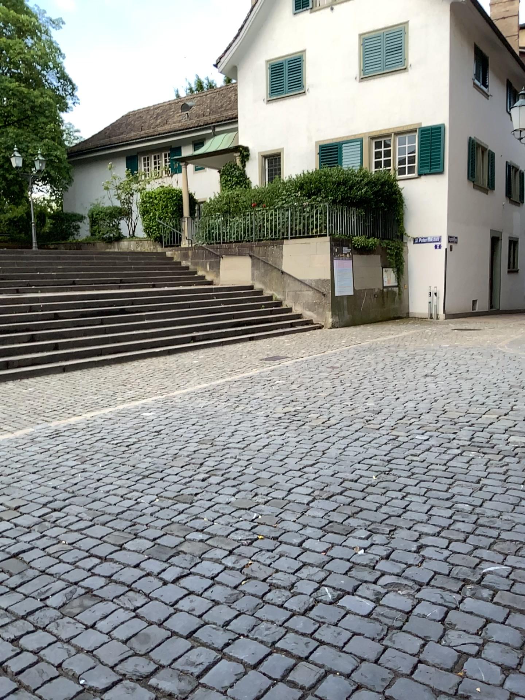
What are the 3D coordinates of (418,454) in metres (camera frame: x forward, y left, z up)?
(4.39, -1.17, -0.80)

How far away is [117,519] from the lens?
3.50 m

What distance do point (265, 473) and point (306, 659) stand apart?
2020mm

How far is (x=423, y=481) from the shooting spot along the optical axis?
3.84 meters

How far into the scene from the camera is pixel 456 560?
2805mm

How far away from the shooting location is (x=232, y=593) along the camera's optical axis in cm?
262

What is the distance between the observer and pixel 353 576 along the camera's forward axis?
2.70 m

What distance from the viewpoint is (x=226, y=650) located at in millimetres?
2229

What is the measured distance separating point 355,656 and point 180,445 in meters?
3.00

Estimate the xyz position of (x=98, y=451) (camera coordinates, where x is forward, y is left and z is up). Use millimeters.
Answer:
(4934, 1403, -877)

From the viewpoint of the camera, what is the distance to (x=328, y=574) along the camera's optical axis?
2.74m

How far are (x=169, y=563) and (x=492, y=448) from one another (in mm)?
2680

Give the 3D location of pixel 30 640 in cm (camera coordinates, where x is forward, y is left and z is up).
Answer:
(237, 95, -119)

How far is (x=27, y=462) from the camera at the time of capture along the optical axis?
473 centimetres

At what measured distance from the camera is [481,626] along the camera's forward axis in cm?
231

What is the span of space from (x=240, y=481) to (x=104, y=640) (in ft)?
5.80
